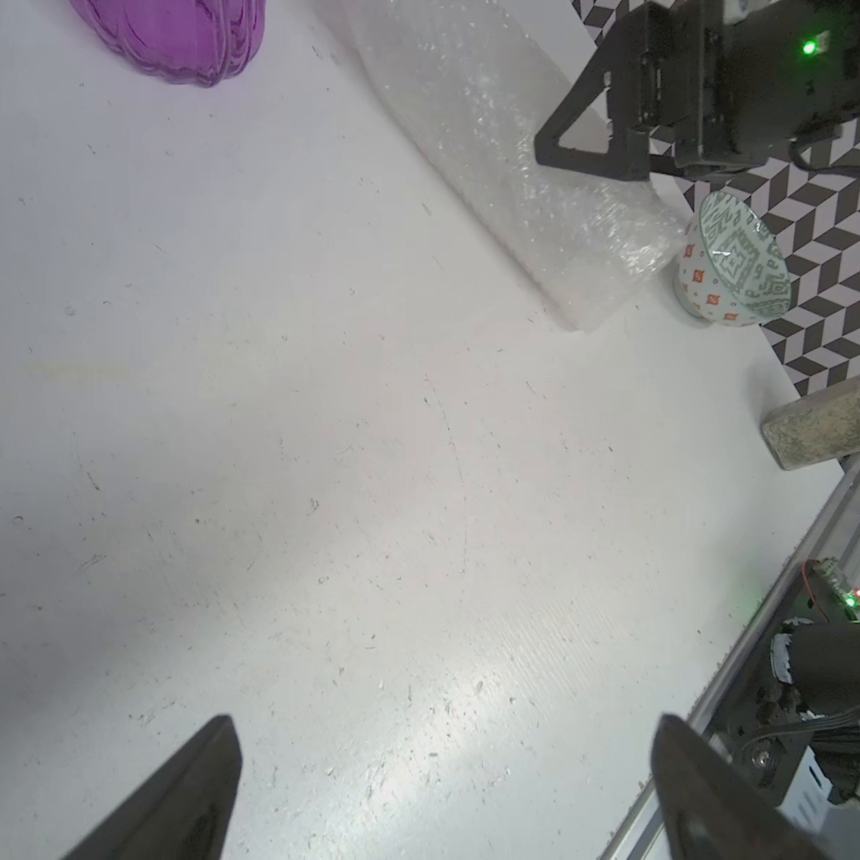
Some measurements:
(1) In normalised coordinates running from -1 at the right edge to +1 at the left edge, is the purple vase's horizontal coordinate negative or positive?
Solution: positive
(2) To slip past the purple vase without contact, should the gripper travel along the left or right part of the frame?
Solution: right
